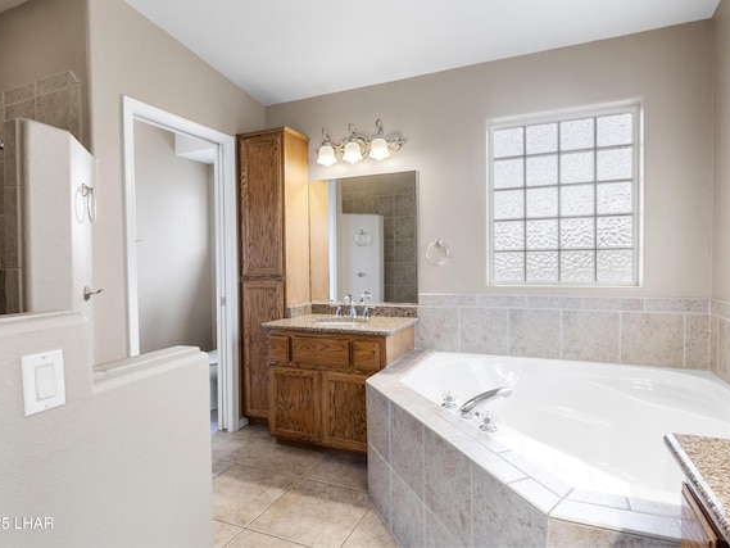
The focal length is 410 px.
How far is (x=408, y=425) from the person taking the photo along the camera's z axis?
1802 mm

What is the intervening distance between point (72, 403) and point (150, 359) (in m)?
0.27

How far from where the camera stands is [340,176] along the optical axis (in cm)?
320

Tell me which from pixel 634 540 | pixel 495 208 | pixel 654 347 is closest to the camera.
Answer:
pixel 634 540

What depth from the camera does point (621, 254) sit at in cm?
254

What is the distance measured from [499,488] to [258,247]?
2.36 meters

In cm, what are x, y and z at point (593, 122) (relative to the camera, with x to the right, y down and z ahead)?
(145, -96, 258)

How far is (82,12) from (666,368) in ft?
12.2

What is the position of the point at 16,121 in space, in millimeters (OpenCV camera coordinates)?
(-960, -420, 1154)

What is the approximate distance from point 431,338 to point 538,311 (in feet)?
2.40

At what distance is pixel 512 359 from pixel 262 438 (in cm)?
184

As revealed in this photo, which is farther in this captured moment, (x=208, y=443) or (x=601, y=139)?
(x=601, y=139)

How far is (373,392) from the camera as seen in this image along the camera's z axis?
217cm

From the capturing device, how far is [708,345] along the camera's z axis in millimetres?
2289

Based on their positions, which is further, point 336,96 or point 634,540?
point 336,96

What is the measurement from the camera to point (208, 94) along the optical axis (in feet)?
9.45

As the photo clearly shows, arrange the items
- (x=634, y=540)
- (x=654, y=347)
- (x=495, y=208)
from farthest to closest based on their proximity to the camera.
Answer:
1. (x=495, y=208)
2. (x=654, y=347)
3. (x=634, y=540)

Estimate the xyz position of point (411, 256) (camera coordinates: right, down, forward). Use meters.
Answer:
(0.34, -0.13, 2.98)

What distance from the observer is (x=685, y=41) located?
228 centimetres

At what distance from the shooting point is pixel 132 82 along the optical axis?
7.69 ft

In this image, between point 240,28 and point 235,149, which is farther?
point 235,149

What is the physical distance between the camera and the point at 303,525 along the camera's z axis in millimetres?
1987

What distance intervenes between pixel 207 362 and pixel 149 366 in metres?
0.20
